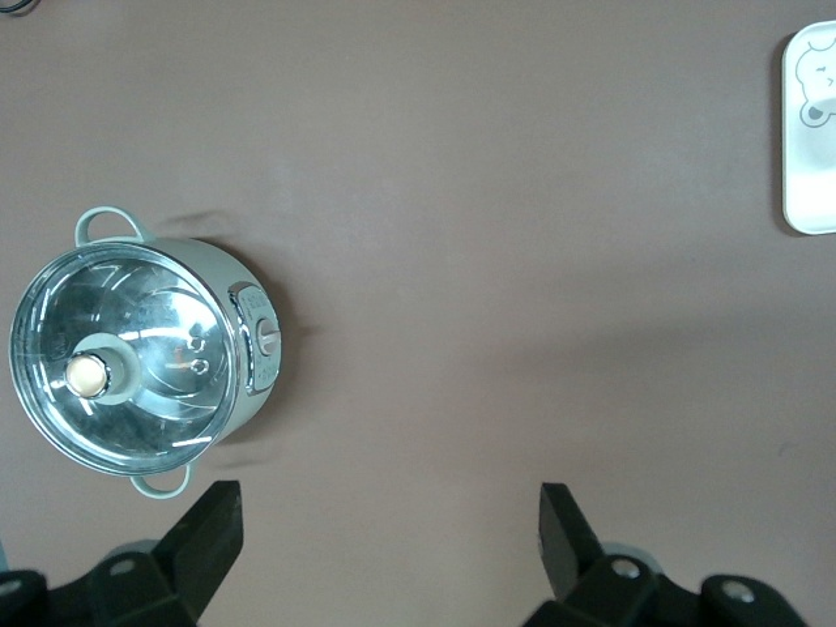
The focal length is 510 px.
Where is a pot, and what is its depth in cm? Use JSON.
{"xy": [161, 385], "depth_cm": 58.1}
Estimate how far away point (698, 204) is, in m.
0.575
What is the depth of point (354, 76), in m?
0.582
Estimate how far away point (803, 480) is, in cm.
61.1
